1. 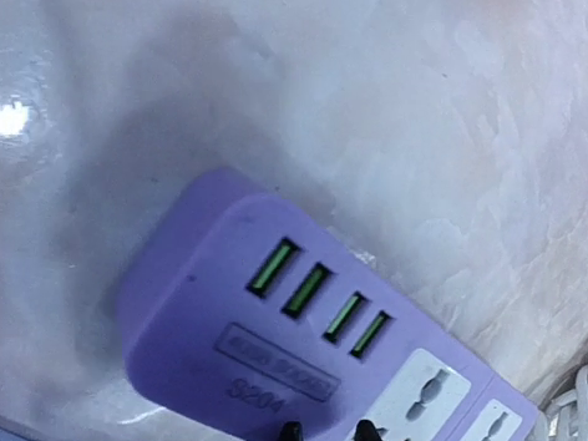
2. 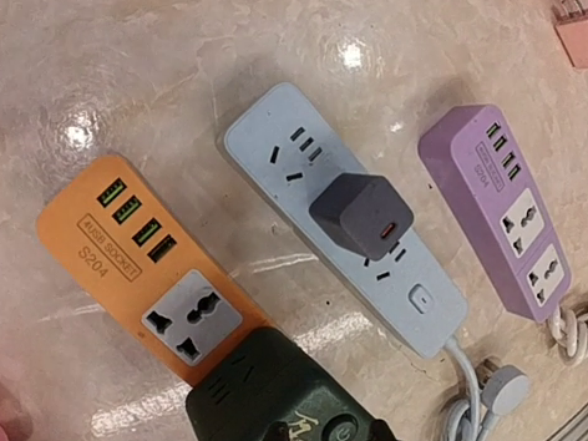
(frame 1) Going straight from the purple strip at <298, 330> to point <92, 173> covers 0.058 meters.
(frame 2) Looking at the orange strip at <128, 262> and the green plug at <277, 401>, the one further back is the orange strip.
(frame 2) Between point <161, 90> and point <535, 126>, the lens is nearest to point <161, 90>.
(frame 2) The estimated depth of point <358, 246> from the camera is 0.178 meters.
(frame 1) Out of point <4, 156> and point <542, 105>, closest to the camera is point <4, 156>.
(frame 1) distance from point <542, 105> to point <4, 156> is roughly 0.181 meters
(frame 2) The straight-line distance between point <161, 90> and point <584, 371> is 0.451 meters.
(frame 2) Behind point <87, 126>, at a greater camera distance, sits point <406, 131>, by 0.060 meters.
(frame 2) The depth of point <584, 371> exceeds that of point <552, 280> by 0.091 meters.
